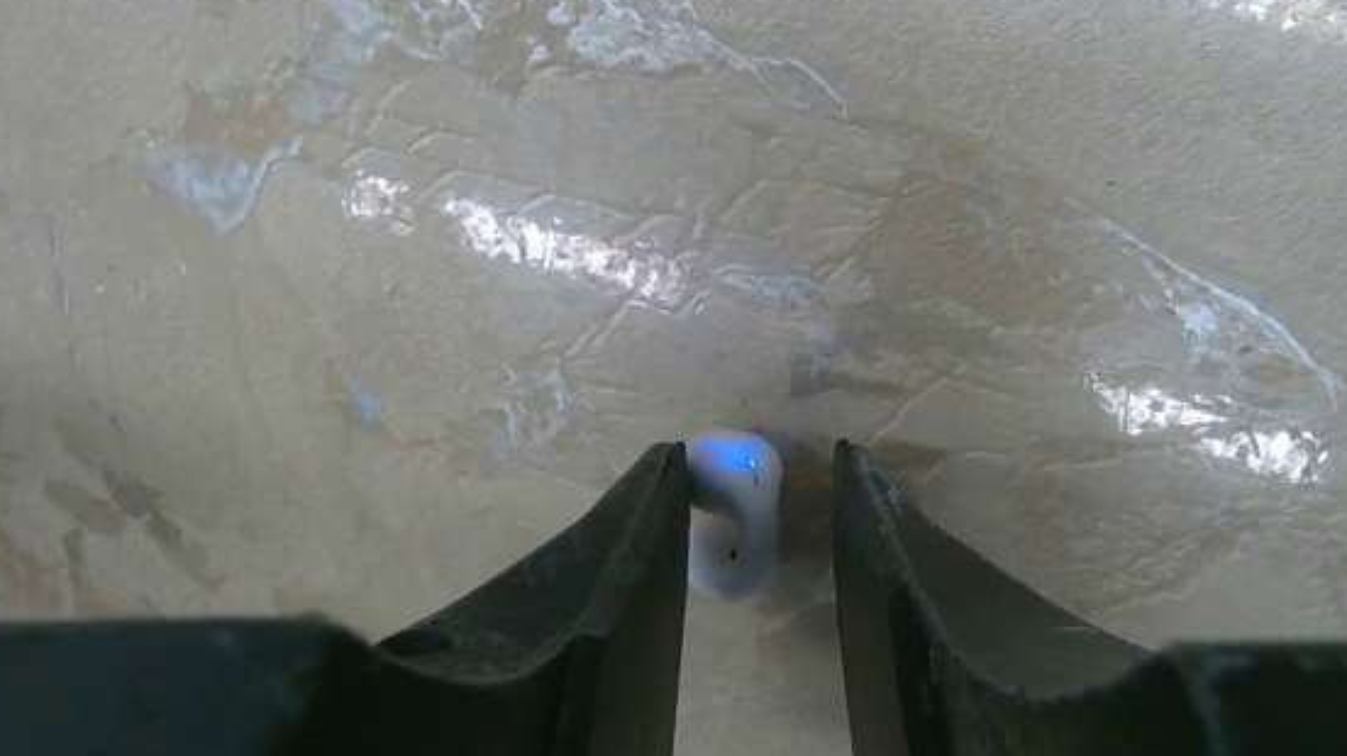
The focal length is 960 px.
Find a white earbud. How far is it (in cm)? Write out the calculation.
Pixel: (738, 469)
Edge pixels: (734, 432), (734, 598)
Apparent span = 598 − 432 = 166 px
True span ≈ 2.9 cm
Distance from the camera = focal length × true span / apparent span = 960 × 2.9 / 166 = 16.8 cm
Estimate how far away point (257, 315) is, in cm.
17.3
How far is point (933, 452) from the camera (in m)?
0.153
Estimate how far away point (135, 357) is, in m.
0.182
